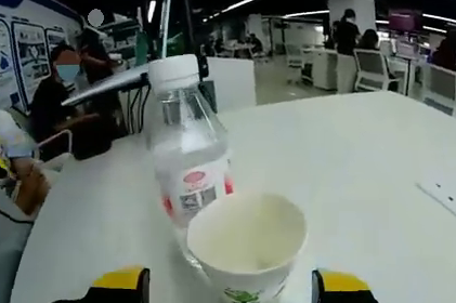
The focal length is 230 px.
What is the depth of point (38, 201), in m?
0.545
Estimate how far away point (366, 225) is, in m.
0.215
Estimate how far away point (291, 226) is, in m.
0.138
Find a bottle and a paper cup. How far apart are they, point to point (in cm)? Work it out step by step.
Bottle: pixel (190, 150), depth: about 13.8 cm
Paper cup: pixel (245, 238), depth: about 15.6 cm
Gap in the image plane: about 6.9 cm
Depth gap = 15.6 - 13.8 = 1.8 cm
Distance = sqrt(gap in the image plane^2 + depth gap^2) = sqrt(6.9^2 + 1.8^2) = 7.1 cm
